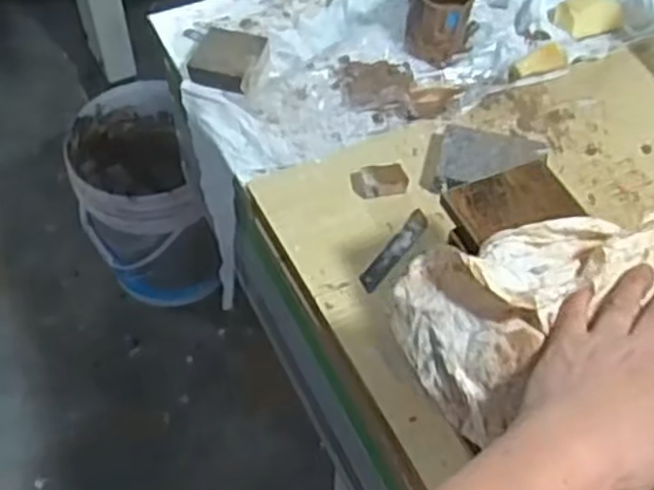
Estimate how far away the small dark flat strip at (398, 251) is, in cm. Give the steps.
Edges: (427, 215), (364, 289)
Physical size ≈ 8.5 cm
Size in pixels = √((427 - 364)² + (289 - 215)²) = 97 px
Focal length ≈ 820 px
Distance from the camera = focal length · physical size / size in pixels = 820 · 8.5 / 97 = 71.9 cm
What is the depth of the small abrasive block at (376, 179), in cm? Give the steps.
Edges: (350, 185), (408, 177)
Physical size ≈ 5.3 cm
Size in pixels = √((408 - 350)² + (185 - 177)²) = 59 px
Distance from the camera = focal length · physical size / size in pixels = 820 · 5.3 / 59 = 73.7 cm
